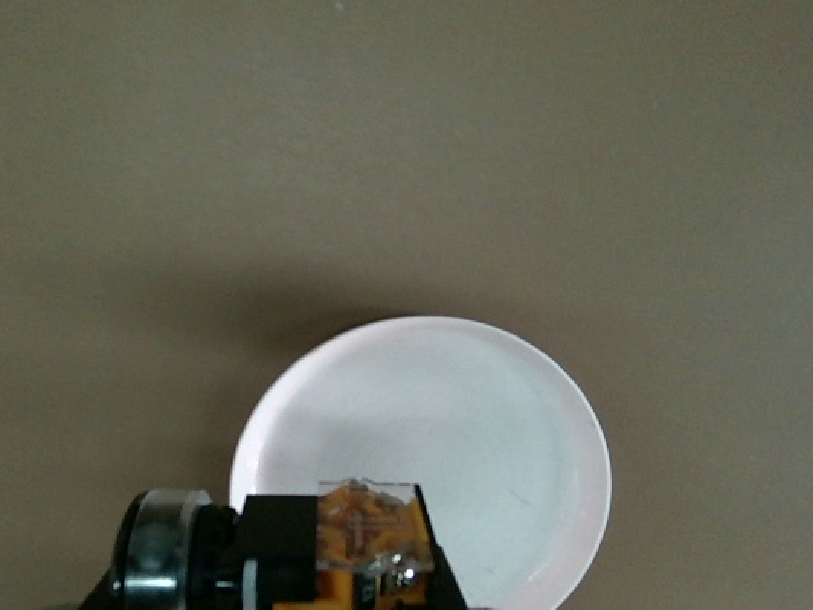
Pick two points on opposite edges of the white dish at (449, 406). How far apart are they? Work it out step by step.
Actual size ~ 17.4 cm
Edge pixels: (277, 380), (605, 517)
Size in pixels = sqrt((605 - 277)**2 + (517 - 380)**2) = 355 px
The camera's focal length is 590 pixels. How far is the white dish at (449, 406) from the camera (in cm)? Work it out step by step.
Depth = focal length * actual size / size in pixels = 590 * 17.4 / 355 = 28.9 cm
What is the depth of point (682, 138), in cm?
26.9
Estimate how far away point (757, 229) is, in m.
0.278
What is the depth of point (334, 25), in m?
0.258
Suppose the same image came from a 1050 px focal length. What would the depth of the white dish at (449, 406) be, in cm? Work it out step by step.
Depth = focal length * actual size / size in pixels = 1050 * 17.4 / 355 = 51.5 cm
